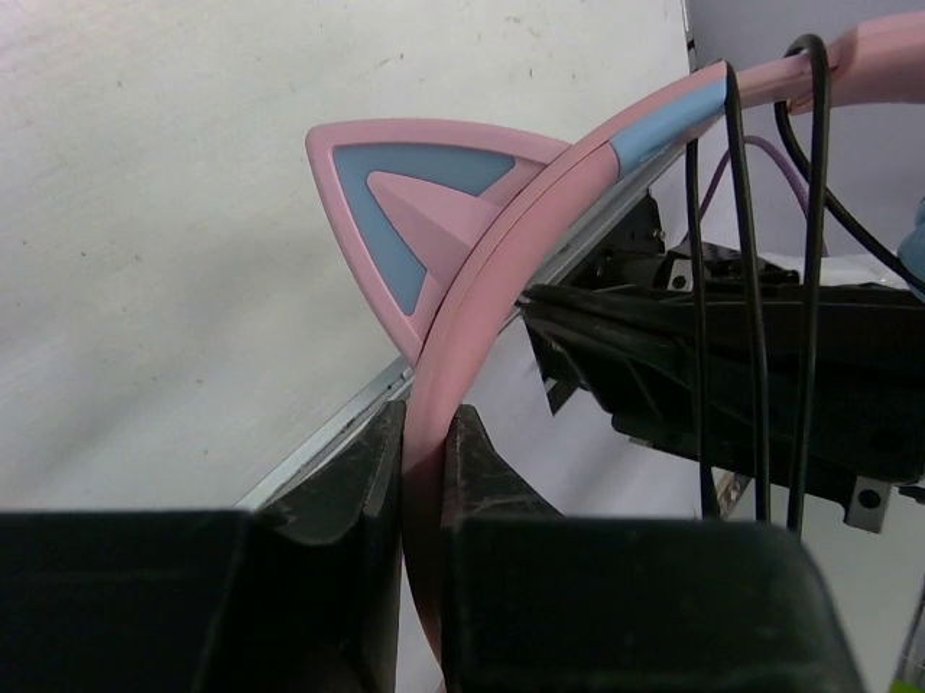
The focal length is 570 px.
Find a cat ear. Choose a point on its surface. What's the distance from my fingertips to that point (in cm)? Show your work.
Where the fingertips would meet: pixel (431, 416), depth ≈ 14.9 cm
Cat ear: pixel (412, 188), depth ≈ 11.8 cm
Forward = object depth − fingertip depth = 11.8 − 14.9 = -3.1 cm
Right of the fingertips ≈ -0.3 cm
Down from the fingertips ≈ -5.1 cm
Total distance = √(forward² + right² + down²) = √((-3.1)² + (-0.3)² + (-5.1)²) = 6.0 cm
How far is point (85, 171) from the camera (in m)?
0.232
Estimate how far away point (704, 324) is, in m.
0.180
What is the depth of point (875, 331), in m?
0.171
